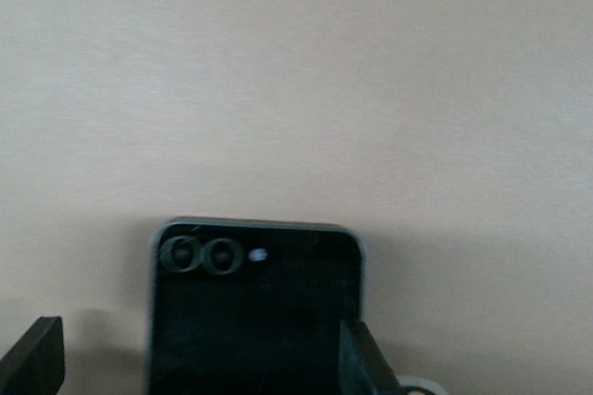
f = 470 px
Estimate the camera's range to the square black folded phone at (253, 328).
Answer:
~149 millimetres
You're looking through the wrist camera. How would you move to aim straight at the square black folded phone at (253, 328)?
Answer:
17 millimetres right, 7 millimetres up
